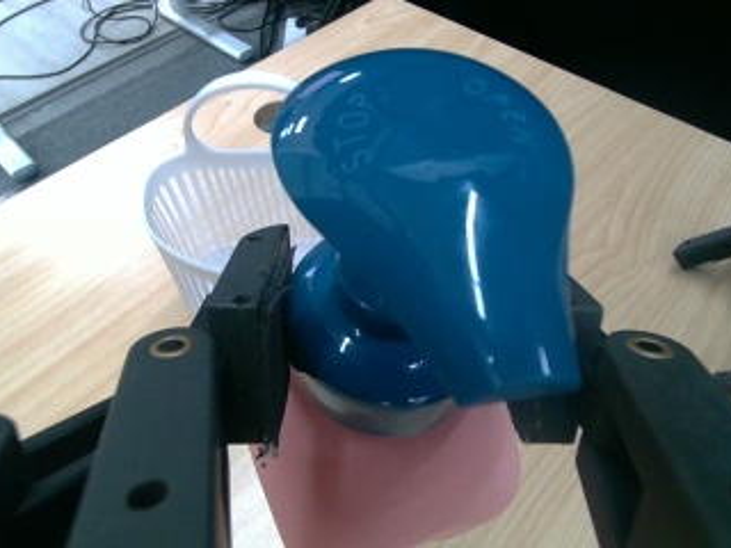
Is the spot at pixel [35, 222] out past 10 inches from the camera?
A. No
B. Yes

B. Yes

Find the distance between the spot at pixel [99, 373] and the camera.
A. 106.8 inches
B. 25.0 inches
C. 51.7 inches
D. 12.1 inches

D. 12.1 inches

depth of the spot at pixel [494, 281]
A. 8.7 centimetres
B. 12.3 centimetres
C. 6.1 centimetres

C. 6.1 centimetres

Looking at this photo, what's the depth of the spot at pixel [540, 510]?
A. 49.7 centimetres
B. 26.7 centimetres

B. 26.7 centimetres

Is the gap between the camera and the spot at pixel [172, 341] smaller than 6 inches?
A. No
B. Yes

B. Yes

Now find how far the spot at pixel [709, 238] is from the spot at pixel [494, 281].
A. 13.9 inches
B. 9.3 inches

A. 13.9 inches

